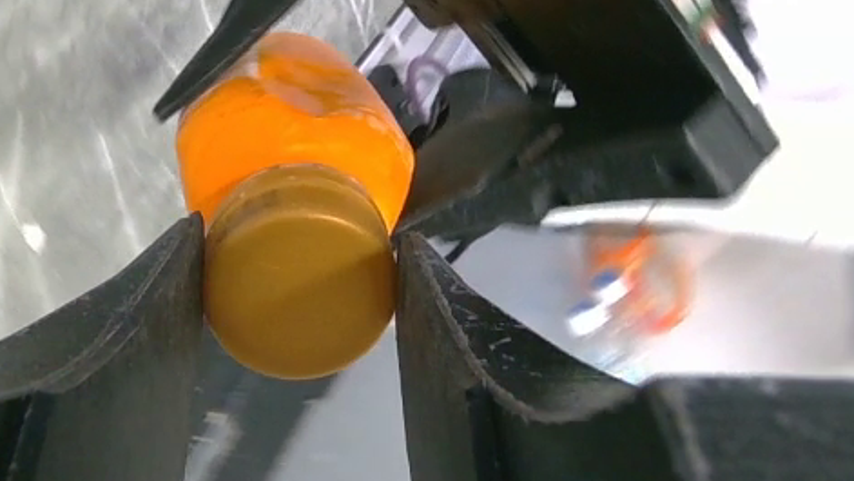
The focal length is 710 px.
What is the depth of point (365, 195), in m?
0.148
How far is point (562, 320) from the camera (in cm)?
72.8
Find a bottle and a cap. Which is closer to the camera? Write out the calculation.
Bottle: at (294, 157), depth ≈ 15.9 cm
Cap: at (298, 253), depth ≈ 13.5 cm
Comparison: 13.5 < 15.9
Closer to the camera: cap
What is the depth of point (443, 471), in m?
0.089
